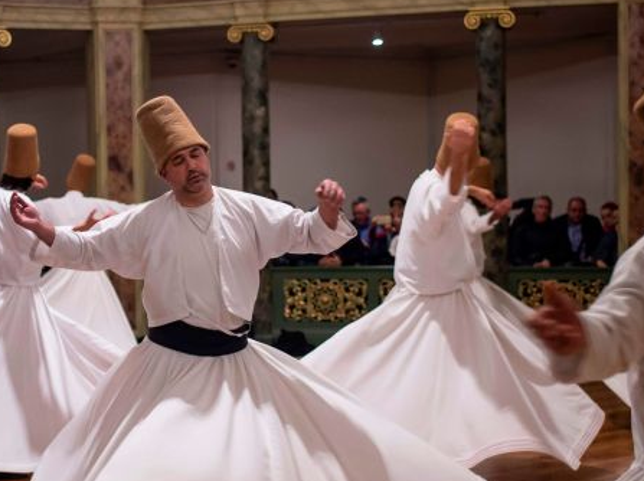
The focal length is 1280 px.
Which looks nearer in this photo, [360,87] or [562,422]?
[562,422]

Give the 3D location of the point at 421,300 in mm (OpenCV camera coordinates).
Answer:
(501, 304, 6501)

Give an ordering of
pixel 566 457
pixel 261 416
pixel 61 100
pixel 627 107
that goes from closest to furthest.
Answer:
pixel 261 416
pixel 566 457
pixel 627 107
pixel 61 100

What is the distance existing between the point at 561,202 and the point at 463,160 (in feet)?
32.1

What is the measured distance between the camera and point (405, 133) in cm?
1629

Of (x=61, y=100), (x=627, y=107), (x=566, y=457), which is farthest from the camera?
(x=61, y=100)

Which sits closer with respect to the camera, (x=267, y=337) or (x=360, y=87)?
(x=267, y=337)

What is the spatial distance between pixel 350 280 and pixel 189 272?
7.61 m

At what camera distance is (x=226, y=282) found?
14.5ft

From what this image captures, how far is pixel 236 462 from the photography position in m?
3.98

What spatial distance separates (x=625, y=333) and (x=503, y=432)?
3587 mm

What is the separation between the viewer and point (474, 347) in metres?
6.34

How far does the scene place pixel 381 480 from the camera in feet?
13.6

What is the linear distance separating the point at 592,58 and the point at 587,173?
4.32 feet

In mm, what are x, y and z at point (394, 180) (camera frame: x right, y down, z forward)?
(900, -749, 16192)

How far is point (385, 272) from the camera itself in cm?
1186

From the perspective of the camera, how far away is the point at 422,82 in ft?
54.0

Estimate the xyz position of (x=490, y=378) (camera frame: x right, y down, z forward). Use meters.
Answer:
(0.82, 0.67, 6.27)

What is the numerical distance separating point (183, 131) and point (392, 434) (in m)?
1.27

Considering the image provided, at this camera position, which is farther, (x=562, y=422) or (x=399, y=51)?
(x=399, y=51)

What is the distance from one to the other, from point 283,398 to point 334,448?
0.25 m

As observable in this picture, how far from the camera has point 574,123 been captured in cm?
1522

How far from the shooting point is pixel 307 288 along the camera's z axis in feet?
39.6
